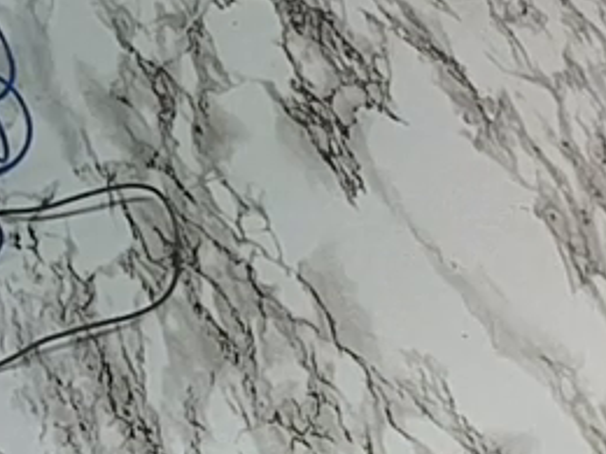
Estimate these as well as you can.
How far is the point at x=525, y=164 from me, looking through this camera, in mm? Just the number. 409
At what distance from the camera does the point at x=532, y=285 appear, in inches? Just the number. 14.8
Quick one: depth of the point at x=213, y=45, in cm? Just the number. 38.4
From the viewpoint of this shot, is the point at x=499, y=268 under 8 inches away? nope
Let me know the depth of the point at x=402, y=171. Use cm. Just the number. 38.3
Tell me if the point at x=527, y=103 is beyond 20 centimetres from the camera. yep
